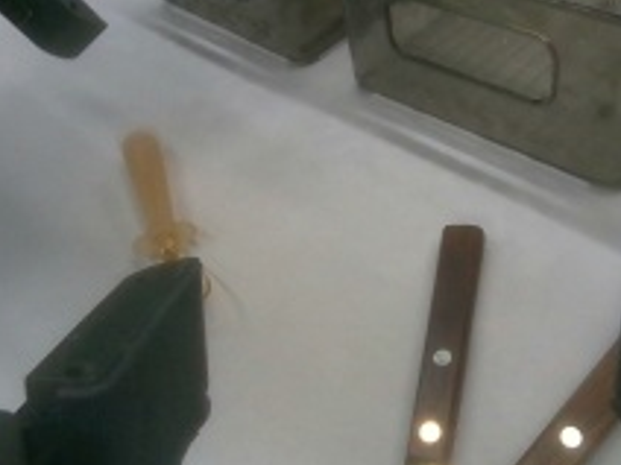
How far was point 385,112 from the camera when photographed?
31.7 cm

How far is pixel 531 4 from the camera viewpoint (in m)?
0.223

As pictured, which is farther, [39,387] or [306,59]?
[306,59]

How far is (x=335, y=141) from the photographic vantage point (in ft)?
1.013

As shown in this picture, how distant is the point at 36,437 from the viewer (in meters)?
0.068

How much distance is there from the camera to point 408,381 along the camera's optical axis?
21.3cm

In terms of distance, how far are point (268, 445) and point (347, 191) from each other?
12.0 cm

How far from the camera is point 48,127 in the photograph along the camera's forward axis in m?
0.363

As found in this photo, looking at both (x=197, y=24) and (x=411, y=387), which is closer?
(x=411, y=387)

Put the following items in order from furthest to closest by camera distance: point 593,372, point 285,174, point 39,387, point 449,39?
1. point 285,174
2. point 449,39
3. point 593,372
4. point 39,387

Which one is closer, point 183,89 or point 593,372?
point 593,372

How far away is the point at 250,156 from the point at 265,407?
137mm

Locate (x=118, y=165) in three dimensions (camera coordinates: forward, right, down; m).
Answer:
(0.328, -0.096, -0.034)

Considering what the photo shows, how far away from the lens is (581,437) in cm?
18.0

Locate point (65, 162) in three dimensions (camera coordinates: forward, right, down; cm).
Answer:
(33.7, -12.5, -3.6)

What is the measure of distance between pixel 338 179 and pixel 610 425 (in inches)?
6.12

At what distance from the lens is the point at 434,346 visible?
0.691ft

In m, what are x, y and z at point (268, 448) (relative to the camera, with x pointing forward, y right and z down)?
(0.207, -0.014, 0.071)

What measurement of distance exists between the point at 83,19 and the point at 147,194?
10.3 centimetres

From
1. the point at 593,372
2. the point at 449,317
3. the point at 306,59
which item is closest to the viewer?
the point at 593,372

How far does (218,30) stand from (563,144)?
0.235 meters

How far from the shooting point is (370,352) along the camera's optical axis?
0.736 ft

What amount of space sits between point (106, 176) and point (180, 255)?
0.074m
